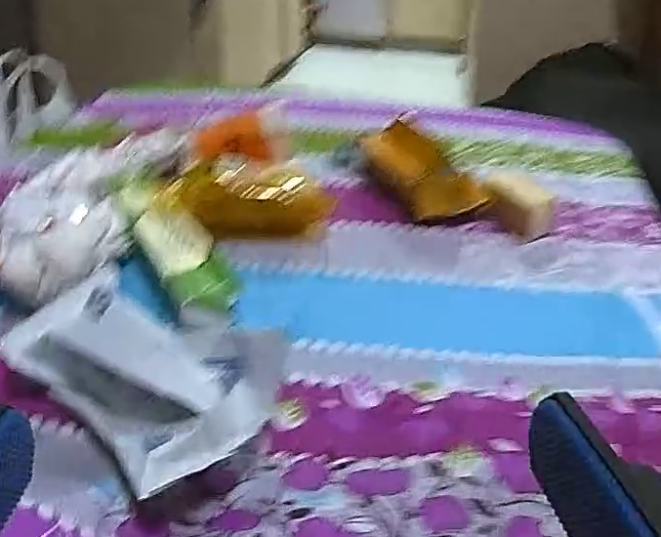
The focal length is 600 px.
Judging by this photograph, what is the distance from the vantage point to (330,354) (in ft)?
0.925

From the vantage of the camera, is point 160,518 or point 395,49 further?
point 395,49

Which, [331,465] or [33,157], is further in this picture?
[33,157]

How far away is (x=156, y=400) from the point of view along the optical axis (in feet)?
0.710

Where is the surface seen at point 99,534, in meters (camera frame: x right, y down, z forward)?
(-0.082, 0.098, 0.190)

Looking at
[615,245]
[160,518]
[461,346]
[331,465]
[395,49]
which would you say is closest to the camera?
[160,518]

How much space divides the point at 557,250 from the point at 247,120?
242mm

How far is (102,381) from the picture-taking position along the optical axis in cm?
22.7

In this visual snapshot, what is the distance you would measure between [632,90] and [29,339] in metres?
1.478

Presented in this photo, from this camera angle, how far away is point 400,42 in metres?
3.164

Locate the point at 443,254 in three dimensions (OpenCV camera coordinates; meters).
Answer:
(0.069, -0.008, 0.359)

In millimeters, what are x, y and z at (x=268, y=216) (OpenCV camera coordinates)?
(-37, -31, 356)

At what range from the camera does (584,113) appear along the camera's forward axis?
1276mm

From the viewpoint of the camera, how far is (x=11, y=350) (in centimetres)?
24.3

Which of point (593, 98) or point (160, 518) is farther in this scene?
point (593, 98)

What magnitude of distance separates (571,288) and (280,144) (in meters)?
0.238

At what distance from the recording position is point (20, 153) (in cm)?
49.0

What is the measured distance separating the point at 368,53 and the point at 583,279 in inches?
118.95

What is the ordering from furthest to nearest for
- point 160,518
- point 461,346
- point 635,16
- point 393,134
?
1. point 635,16
2. point 393,134
3. point 461,346
4. point 160,518

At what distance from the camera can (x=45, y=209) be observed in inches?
12.63

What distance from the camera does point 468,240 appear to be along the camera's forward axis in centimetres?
37.4

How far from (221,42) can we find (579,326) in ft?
5.966

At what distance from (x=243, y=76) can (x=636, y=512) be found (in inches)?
87.98
